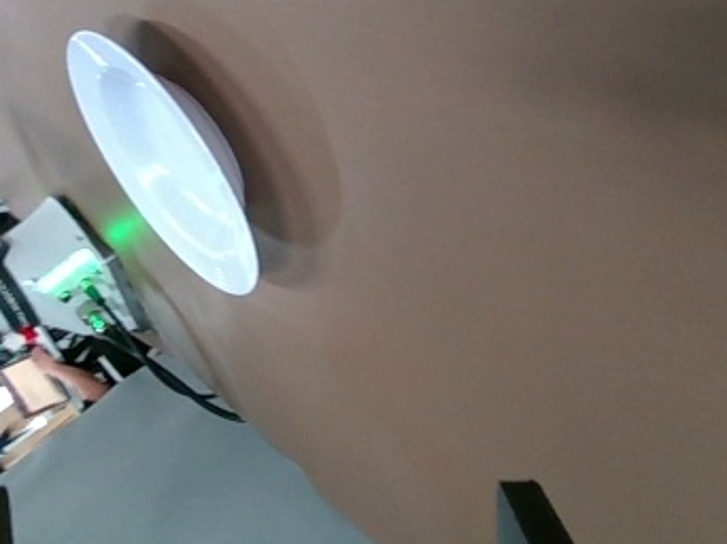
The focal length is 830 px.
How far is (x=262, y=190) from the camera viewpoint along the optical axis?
0.554 metres

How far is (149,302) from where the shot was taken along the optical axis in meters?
1.068

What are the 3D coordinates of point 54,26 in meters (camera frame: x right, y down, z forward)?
(-0.271, -0.214, 0.686)

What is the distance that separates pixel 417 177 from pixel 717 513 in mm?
201

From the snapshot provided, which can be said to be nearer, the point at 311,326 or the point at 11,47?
the point at 311,326

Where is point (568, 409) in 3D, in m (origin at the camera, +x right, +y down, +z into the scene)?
(0.102, 0.067, 0.426)

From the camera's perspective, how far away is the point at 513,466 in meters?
0.516

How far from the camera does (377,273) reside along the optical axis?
497 millimetres

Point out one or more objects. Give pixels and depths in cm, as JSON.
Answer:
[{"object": "plate", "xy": [168, 162], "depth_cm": 62.8}]

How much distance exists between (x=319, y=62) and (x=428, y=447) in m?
0.316

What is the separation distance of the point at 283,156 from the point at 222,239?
0.434 ft

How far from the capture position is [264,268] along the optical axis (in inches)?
25.36

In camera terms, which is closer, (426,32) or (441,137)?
(426,32)

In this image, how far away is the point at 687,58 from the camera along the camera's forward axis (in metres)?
0.246

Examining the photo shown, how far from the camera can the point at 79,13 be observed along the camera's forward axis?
616 millimetres

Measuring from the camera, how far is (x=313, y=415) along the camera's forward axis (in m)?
0.793

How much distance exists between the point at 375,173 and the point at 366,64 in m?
0.071

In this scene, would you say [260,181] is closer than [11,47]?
Yes
